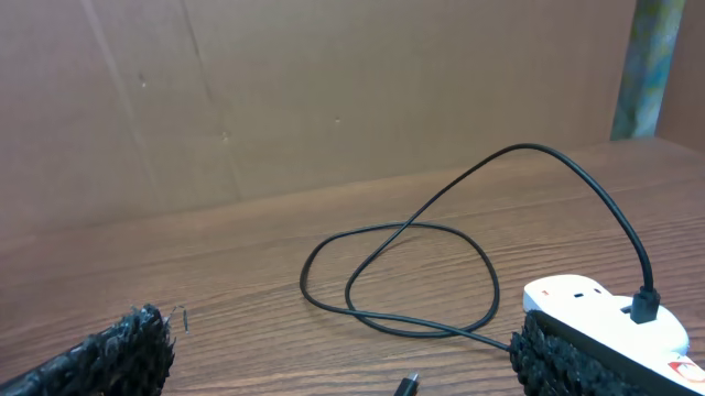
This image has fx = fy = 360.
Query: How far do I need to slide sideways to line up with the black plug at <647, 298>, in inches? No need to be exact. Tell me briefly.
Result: Roughly 5 inches to the right for the black plug at <647, 298>.
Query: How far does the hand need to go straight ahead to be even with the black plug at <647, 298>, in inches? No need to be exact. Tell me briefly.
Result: Estimated 2 inches.
